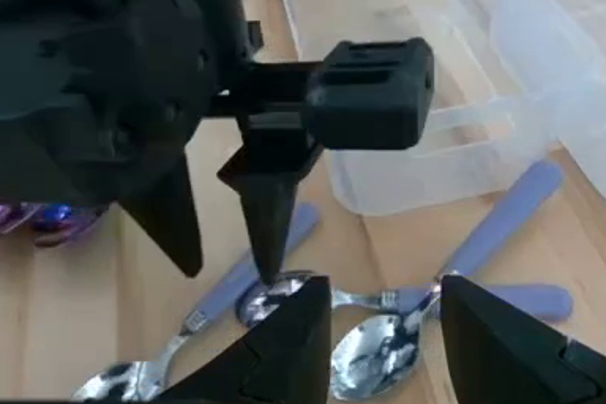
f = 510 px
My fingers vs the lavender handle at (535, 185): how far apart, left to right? Probably 0.093 m right.
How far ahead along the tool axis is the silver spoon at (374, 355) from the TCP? Still 0.106 m.
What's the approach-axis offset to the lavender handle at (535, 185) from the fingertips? 0.167 m ahead.
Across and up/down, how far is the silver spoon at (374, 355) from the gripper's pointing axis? Move 0.004 m right and 0.095 m down.
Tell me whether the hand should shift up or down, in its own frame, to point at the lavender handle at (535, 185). It's down in the gripper's frame.
